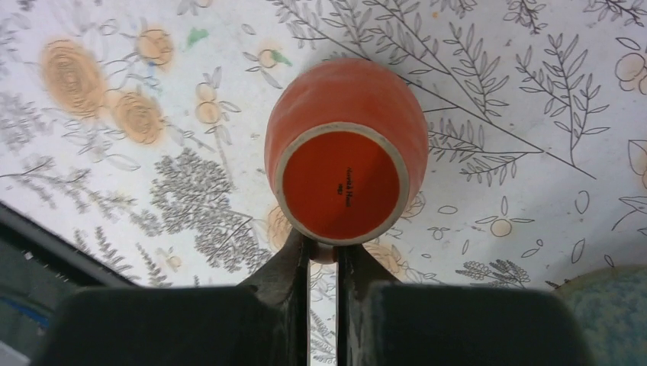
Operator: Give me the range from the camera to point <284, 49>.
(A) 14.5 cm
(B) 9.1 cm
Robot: A
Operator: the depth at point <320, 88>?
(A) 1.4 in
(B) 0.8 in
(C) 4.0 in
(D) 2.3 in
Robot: C
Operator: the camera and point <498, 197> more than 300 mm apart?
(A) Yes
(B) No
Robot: B
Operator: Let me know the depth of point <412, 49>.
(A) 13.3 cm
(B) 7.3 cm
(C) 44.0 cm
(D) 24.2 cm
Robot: A
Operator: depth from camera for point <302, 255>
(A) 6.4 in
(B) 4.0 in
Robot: B
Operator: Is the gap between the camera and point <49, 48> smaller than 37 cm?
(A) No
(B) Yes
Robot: B
